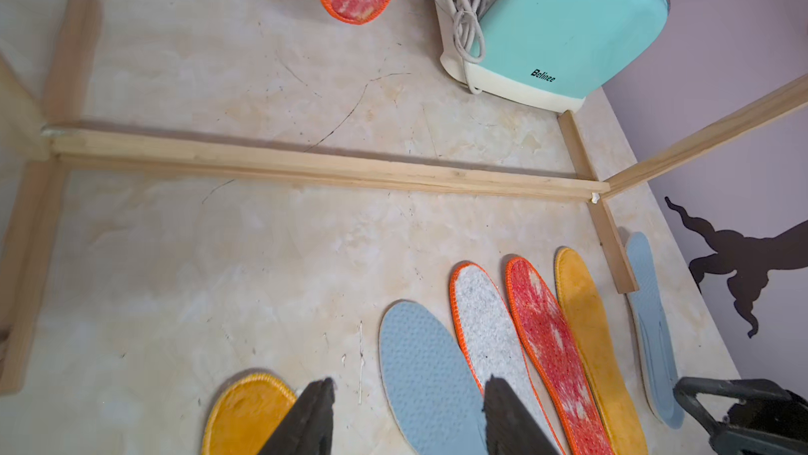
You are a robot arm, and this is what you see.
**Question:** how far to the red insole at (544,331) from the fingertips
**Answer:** 330 millimeters.

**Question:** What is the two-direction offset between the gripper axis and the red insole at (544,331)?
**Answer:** 158 millimeters right, 195 millimeters down.

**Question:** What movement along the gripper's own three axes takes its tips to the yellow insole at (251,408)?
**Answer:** 103 millimeters left, 126 millimeters down, 83 millimeters forward.

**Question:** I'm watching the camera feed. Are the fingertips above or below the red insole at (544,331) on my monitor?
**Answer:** Below.

